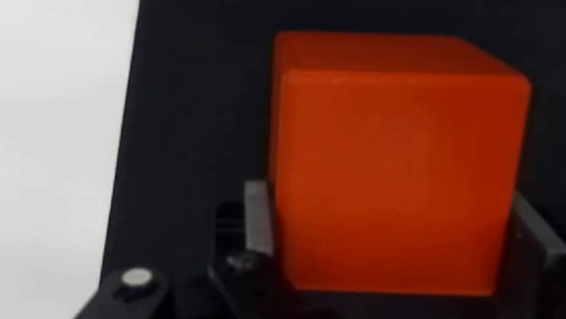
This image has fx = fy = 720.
Prompt: Please compute the straight-line distance between the point at 173,18 and the orange-red cube at 402,170.
Response: approx. 10.5 centimetres

Prompt: How much extra distance from the camera does the point at 124,99 have compared with the point at 280,305?
Response: approx. 12.7 centimetres

Prompt: How far from the camera would you say the orange-red cube at 402,170 is?
Response: approx. 15.6 centimetres

Prompt: Measure the point at 22,238 to the point at 124,99, straight line.
Response: approx. 7.0 centimetres

Prompt: Between the point at 134,11 and the point at 22,238, which is at greater depth?
Response: the point at 22,238

Prompt: If I drew a straight line from the point at 280,305 to the point at 134,11, how long would it be?
Response: approx. 14.3 centimetres

Prompt: Camera distance of the point at 165,129?
Response: approx. 24.3 centimetres

